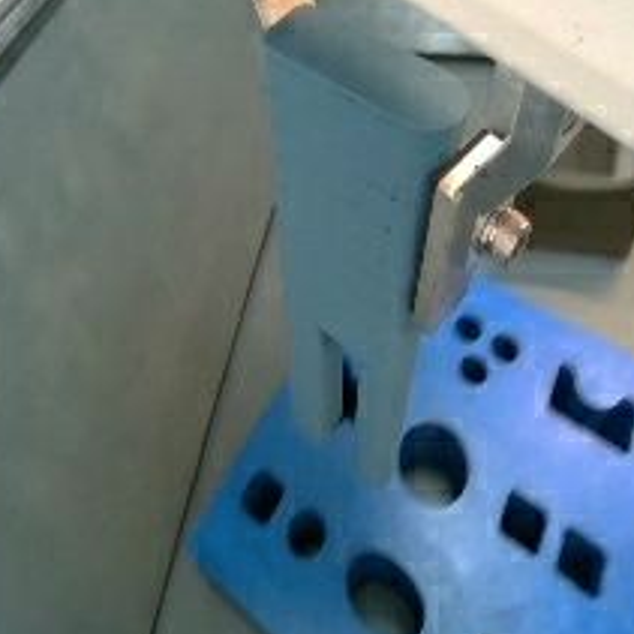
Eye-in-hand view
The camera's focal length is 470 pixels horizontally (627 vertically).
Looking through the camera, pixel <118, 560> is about 29.7 centimeters away.
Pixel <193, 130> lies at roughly 42.1 centimeters from the camera.
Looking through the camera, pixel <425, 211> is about 11.7 centimeters away.
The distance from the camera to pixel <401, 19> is 57.7 centimeters.
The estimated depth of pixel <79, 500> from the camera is 29.0 centimeters.
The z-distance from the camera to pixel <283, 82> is 12.0 centimeters.
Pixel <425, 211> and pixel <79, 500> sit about 26.5 centimeters from each other.
